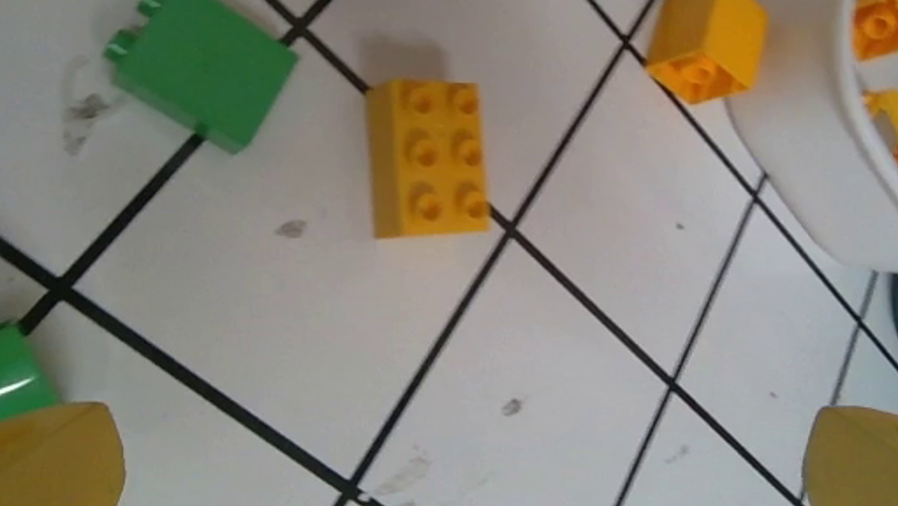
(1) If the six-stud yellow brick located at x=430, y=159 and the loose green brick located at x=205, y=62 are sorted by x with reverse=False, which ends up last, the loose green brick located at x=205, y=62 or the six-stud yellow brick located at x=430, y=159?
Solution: the six-stud yellow brick
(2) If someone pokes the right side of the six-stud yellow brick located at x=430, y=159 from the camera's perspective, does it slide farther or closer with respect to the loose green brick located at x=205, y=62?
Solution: closer
